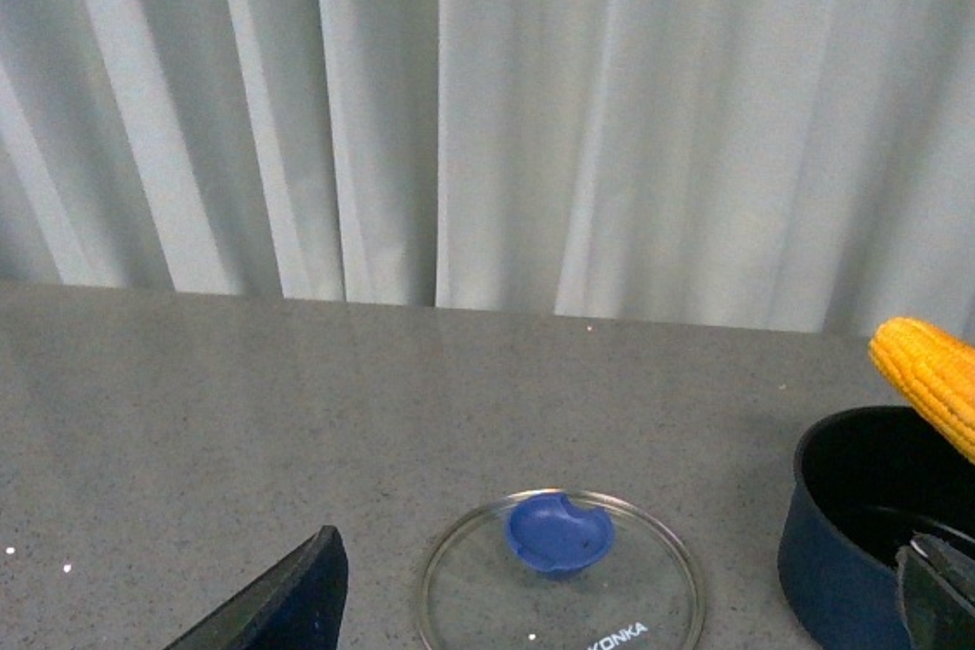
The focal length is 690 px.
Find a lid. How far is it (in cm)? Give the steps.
Location: (563, 598)
Endpoints: (419, 604), (705, 604)
Size in the image = 705 - 419 = 286 px
Physical size: about 16.7 cm
Distance = focal length * physical size / size in the image = 690 * 16.7 / 286 = 40.3 cm
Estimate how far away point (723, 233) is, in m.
0.677
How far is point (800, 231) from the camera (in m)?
0.668
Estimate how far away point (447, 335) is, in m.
0.702
